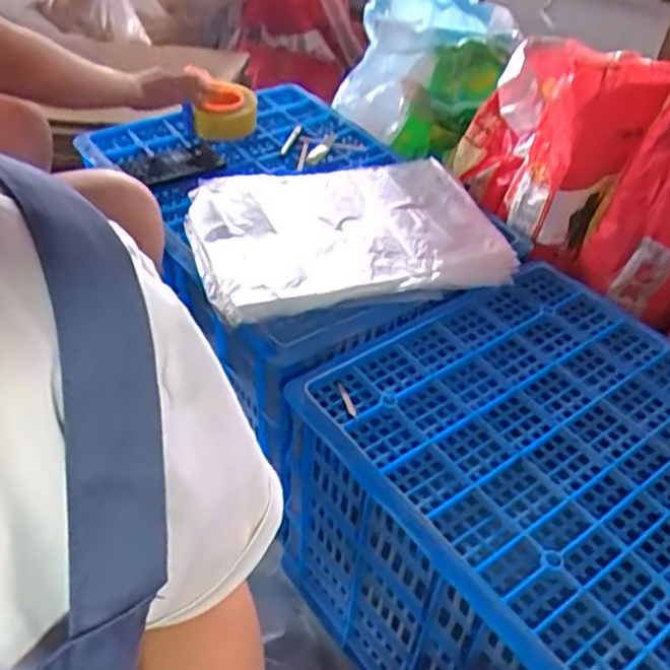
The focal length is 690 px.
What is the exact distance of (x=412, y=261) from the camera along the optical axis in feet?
3.131

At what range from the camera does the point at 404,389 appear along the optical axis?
2.625ft

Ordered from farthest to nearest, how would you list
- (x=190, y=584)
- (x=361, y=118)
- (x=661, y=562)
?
1. (x=361, y=118)
2. (x=661, y=562)
3. (x=190, y=584)

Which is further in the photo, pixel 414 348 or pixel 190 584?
pixel 414 348

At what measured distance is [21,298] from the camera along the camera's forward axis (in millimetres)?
182

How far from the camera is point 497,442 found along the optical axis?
757 mm

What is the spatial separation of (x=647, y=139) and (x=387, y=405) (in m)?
0.468

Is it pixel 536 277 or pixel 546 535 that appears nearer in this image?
pixel 546 535

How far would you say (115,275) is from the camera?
205mm

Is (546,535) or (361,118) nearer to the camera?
(546,535)

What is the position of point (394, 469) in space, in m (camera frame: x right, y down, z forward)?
(0.062, 0.140, 0.714)

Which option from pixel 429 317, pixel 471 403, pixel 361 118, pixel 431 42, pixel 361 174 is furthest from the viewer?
pixel 361 118

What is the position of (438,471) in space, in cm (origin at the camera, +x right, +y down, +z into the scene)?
(10.8, 14.4, 72.3)

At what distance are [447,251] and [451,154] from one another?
45.5cm

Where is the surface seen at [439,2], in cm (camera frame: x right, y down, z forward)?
(24.3, -77.5, 160.0)

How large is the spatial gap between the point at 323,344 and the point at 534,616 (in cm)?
40.2

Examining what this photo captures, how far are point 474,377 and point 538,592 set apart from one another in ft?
0.904

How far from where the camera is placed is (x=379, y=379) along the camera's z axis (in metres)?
0.815

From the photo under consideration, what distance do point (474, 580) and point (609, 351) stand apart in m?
0.389

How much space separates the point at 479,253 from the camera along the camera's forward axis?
964 millimetres

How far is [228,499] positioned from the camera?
0.285 metres

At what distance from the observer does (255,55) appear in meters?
2.318

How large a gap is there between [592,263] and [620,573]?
0.519 m
